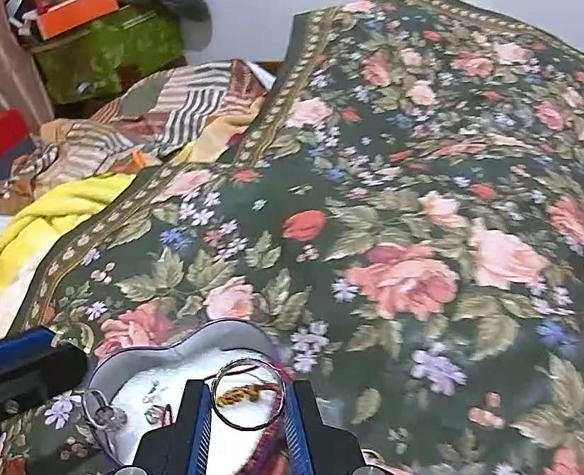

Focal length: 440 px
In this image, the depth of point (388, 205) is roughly 0.290 m.
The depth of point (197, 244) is 0.312 m.
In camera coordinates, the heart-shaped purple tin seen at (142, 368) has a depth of 0.217 m.
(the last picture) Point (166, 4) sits 1.475 m from the camera.
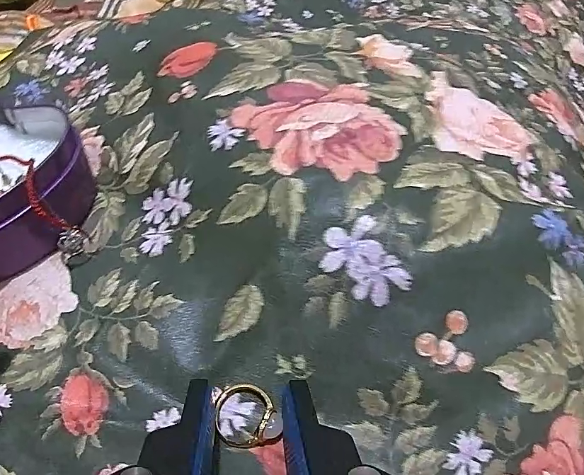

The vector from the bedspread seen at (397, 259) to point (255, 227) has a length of 0.046 m.
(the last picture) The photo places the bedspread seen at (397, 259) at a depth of 0.129 m.
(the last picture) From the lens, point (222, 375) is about 0.126 m away.
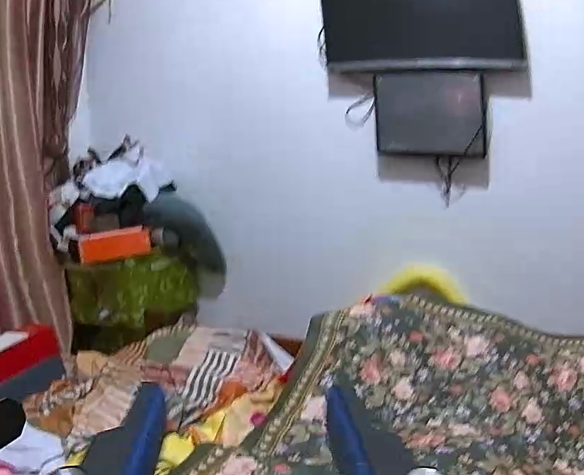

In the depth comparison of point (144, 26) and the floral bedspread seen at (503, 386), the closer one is the floral bedspread seen at (503, 386).
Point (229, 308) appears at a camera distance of 1.994 m.
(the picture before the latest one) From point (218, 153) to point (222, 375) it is 0.078 m.
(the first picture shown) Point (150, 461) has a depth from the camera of 0.078 m.
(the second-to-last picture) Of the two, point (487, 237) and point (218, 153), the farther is point (218, 153).
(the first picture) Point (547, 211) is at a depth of 0.341 m.
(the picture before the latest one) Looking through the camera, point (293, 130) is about 0.157 m away.
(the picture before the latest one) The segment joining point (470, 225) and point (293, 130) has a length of 0.070 m.
